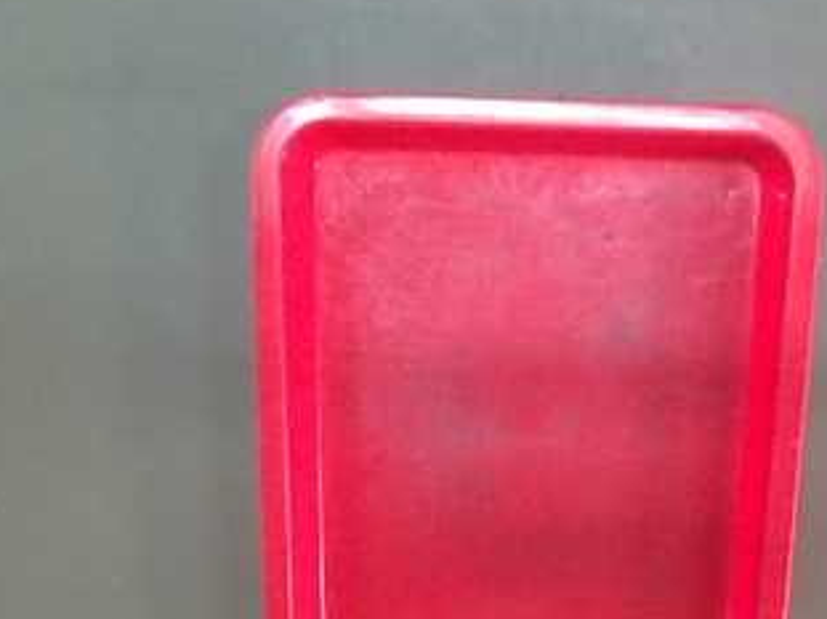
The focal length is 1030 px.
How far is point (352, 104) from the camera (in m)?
0.470
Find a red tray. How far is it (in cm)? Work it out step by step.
Location: (533, 309)
Opposite edges: (258, 420), (798, 438)
Size in pixels = √((798 - 258)² + (438 - 420)²) = 540 px
True size ≈ 26.2 cm
Depth = focal length · true size / size in pixels = 1030 · 26.2 / 540 = 50.0 cm
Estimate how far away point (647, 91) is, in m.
0.491
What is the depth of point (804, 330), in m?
0.485
